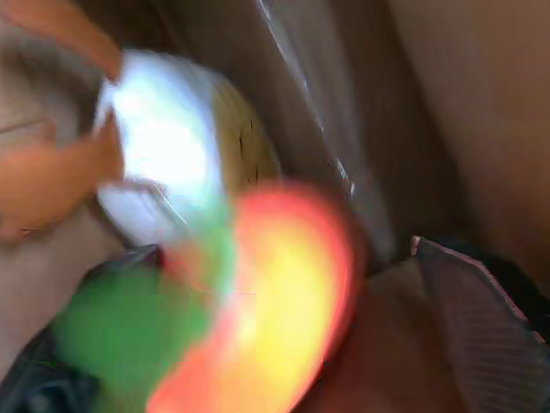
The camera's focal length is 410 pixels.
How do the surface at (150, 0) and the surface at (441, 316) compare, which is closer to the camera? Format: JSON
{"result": "surface at (441, 316)"}
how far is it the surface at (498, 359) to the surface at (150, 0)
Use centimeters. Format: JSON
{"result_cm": 17.9}
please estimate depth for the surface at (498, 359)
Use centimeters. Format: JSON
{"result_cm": 7.3}
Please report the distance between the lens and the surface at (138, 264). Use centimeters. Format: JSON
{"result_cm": 8.3}
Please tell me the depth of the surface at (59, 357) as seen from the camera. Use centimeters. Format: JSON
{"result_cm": 6.4}
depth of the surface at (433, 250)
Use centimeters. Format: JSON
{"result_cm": 9.6}
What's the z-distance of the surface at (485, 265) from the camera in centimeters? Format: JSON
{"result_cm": 7.8}
